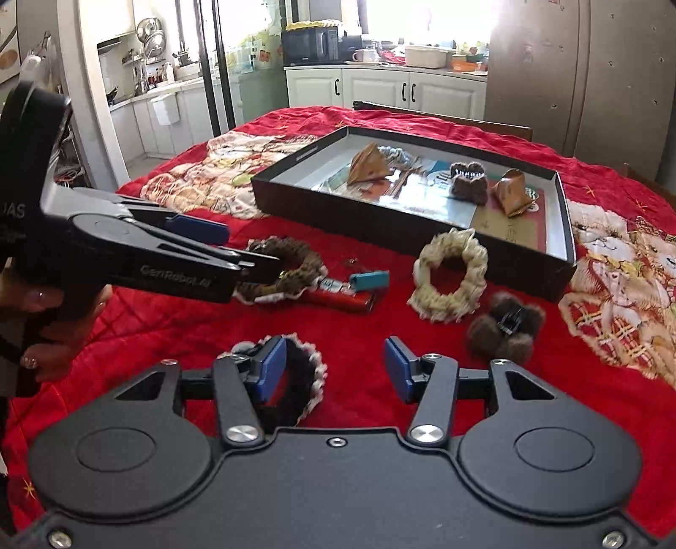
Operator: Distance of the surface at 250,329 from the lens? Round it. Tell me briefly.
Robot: Approximately 22 cm.
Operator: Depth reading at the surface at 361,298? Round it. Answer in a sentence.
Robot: The camera is 23 cm from the surface at 361,298.
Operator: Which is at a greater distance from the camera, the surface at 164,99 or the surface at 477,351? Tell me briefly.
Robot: The surface at 164,99.
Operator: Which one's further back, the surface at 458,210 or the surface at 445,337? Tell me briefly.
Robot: Probably the surface at 458,210.
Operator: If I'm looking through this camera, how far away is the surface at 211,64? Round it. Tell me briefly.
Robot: Depth: 152 cm.
